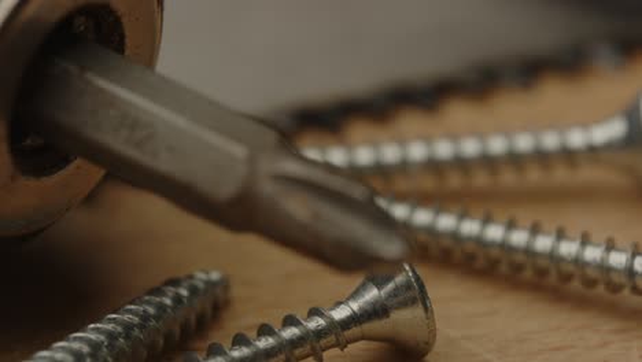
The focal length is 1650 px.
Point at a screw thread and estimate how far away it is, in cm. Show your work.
Position in the image: (475, 148)
Opposite edges: (307, 157), (626, 135)
Size in pixels = √((626 - 307)² + (157 - 135)²) = 320 px
Real size ≈ 3.0 cm
Depth = focal length · real size / size in pixels = 1650 · 3.0 / 320 = 15.5 cm
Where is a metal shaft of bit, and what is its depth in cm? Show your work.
Position in the image: (205, 158)
Opposite edges: (32, 73), (408, 254)
Size in pixels = √((408 - 32)² + (254 - 73)²) = 417 px
Real size ≈ 2.6 cm
Depth = focal length · real size / size in pixels = 1650 · 2.6 / 417 = 10.3 cm
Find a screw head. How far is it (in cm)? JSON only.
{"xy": [395, 310], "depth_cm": 11.9}
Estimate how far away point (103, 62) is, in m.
0.107
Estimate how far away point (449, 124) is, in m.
0.170
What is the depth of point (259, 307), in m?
0.132
